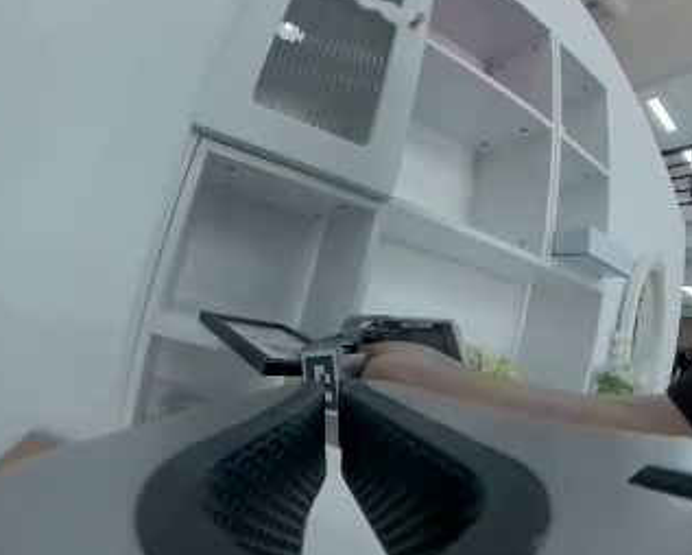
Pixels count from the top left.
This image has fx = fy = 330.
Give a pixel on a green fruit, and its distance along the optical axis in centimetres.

No green fruit in view.

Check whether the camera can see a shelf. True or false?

True.

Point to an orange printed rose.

No orange printed rose in this image.

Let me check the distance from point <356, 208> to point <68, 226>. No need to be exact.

56 cm.

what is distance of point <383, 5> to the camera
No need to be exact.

45 cm.

